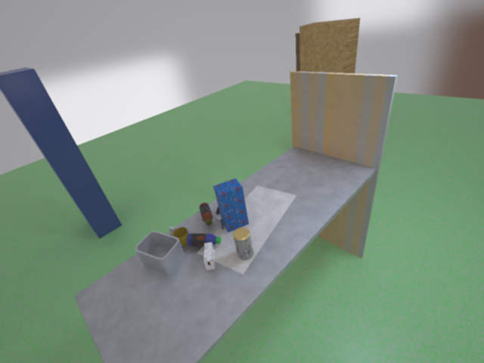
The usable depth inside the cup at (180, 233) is 53 millimeters.
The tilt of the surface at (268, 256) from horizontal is 0°.
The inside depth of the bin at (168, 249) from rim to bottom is 87 millimeters.
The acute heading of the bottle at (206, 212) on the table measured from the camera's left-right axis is 72°.
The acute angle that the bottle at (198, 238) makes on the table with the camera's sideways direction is 9°.
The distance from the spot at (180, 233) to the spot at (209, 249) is 211 millimeters.
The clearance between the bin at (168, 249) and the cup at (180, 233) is 18 millimeters.
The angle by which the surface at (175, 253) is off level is 90°.
